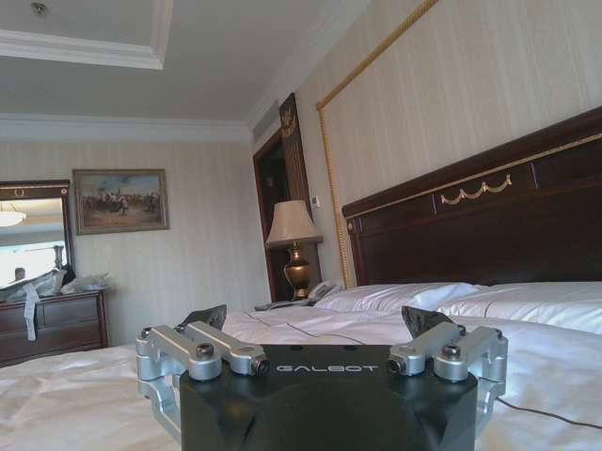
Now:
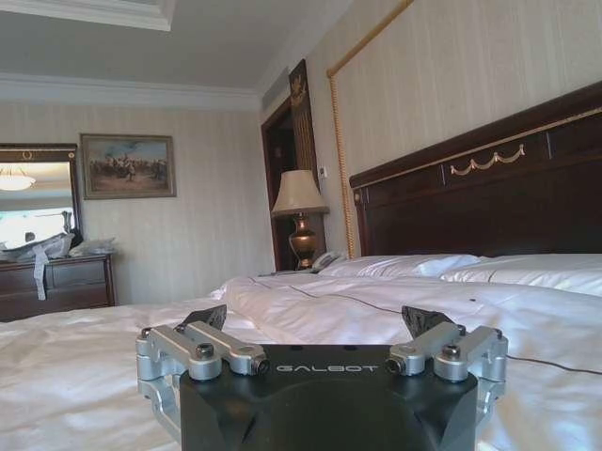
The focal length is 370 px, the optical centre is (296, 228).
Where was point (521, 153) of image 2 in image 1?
[508, 183]
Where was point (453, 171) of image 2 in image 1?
[444, 200]
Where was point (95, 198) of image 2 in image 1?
[88, 233]
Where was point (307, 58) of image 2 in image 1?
[296, 92]
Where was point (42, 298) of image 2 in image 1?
[32, 338]
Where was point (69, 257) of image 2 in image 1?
[60, 295]
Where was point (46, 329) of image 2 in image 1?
[38, 376]
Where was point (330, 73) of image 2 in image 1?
[319, 106]
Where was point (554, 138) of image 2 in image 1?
[539, 168]
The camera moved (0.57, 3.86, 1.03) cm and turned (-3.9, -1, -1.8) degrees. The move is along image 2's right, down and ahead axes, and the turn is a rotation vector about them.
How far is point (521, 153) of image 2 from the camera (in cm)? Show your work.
Match in image 1: (508, 183)
Lens distortion: small
Without the rotation = (508, 183) rotated by (3.9, 1, 1.8) degrees = (521, 164)
Disparity in y = 164 - 153 = 11 px
Pixels from centre = 164 - 228 = -64 px
Depth = (focal length * move down - pixels from centre * move ahead) / disparity = (370 * 3.86 - (-64) * 1.03) / 11 = (1428.2 - (-65.92)) / 11 = 1494.12 / 11 = 135.8 cm
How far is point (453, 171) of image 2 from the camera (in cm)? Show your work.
Match in image 1: (444, 200)
Lens distortion: small
Without the rotation = (444, 200) rotated by (3.9, 1, 1.8) degrees = (454, 179)
Disparity in y = 179 - 171 = 8 px, too small to triangulate
Estimated depth: about 163.5 cm
